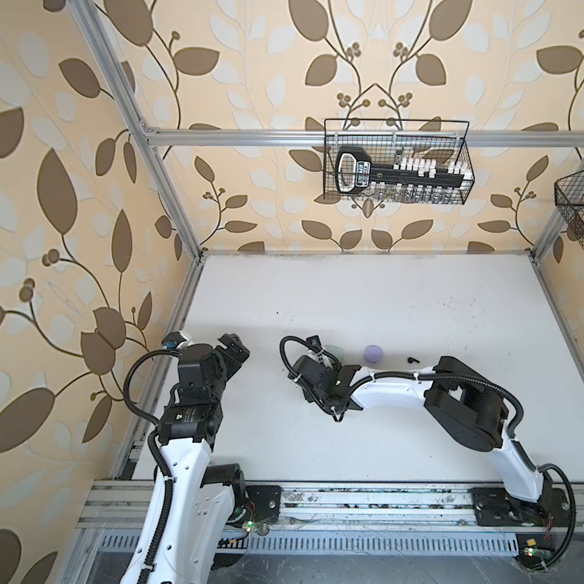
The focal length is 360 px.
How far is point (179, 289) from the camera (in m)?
1.19
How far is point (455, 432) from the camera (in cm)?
51.2
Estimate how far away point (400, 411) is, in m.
0.59
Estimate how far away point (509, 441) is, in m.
0.56
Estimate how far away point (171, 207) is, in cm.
110.2
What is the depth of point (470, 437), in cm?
50.4
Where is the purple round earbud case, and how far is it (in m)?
(373, 354), 0.973 m
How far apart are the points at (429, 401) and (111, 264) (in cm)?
78.0
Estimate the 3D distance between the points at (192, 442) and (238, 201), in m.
0.77
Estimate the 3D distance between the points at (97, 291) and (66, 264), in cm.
10.4
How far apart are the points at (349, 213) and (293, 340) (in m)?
0.52
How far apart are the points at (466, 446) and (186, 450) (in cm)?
41.8
